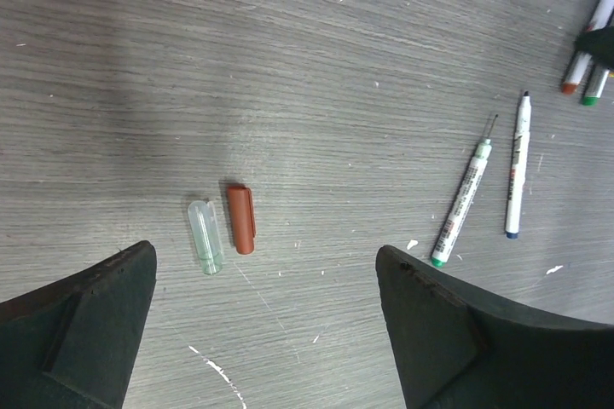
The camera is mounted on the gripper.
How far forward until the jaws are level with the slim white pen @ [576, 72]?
For the fingertips to be even with the slim white pen @ [576, 72], the arm must advance 20.0 centimetres.
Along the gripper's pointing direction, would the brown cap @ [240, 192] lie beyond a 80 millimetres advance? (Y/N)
N
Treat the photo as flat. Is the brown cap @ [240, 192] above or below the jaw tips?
In the photo, the brown cap @ [240, 192] is above the jaw tips.
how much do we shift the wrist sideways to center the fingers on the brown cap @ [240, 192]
Centering the tool tip on the brown cap @ [240, 192] calls for a sideways translation of 1.5 centimetres left.
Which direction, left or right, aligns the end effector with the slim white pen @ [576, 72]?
Compared with the jaws, the slim white pen @ [576, 72] is off to the right.
